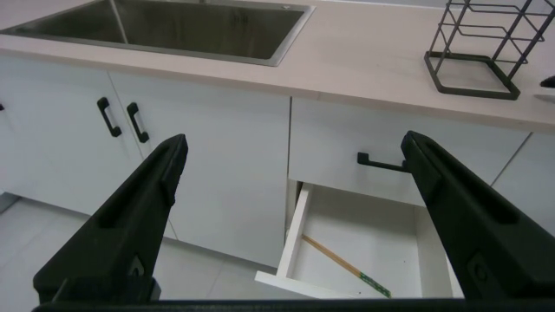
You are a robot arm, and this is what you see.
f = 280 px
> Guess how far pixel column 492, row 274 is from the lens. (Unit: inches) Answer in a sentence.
From the viewpoint of this photo, pixel column 492, row 274 is 3.0 in away.
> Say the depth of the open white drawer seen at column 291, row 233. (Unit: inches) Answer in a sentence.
The open white drawer seen at column 291, row 233 has a depth from the camera of 23.1 in.
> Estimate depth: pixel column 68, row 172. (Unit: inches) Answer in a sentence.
The z-distance from the camera to pixel column 68, row 172 is 34.5 in.
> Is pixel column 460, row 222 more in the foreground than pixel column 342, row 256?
Yes
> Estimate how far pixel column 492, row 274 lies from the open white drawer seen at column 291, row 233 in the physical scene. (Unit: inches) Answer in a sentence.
Measured in 3D, the distance from the open white drawer seen at column 291, row 233 to pixel column 492, row 274 is 20.6 in.
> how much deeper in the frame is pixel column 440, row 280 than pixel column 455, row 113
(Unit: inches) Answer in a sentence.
The extra depth of pixel column 440, row 280 over pixel column 455, row 113 is 5.2 in.
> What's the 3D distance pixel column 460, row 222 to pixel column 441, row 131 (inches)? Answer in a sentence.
The 3D distance between pixel column 460, row 222 and pixel column 441, row 131 comes to 17.2 in.
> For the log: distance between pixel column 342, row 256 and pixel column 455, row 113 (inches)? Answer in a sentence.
The segment joining pixel column 342, row 256 and pixel column 455, row 113 has a length of 16.6 in.
